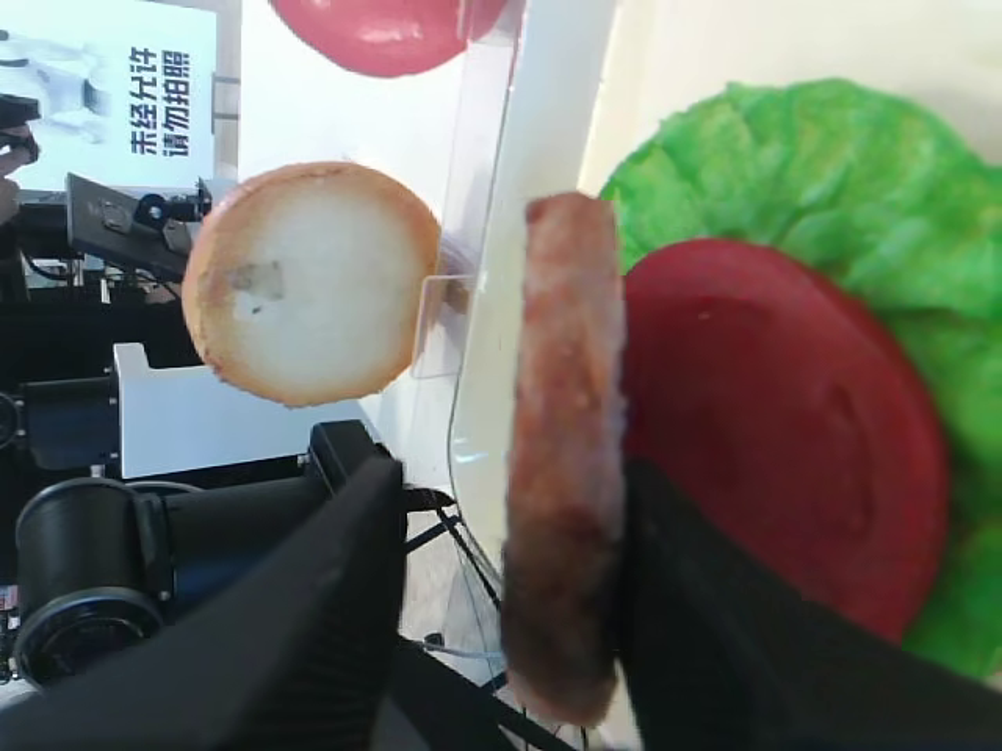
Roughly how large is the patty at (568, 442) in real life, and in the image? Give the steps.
Physical size ≈ 7.7 cm
Edges: (554, 721), (581, 192)
Size in pixels = sqrt((581 - 554)^2 + (721 - 192)^2) = 530 px
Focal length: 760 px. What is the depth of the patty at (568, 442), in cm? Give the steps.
Distance from the camera = focal length * physical size / size in pixels = 760 * 7.7 / 530 = 11.0 cm
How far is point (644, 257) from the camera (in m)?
0.160
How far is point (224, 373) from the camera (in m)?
0.274
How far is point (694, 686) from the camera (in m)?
0.076
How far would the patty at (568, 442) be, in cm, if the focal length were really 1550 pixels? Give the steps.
Distance from the camera = focal length * physical size / size in pixels = 1550 * 7.7 / 530 = 22.5 cm
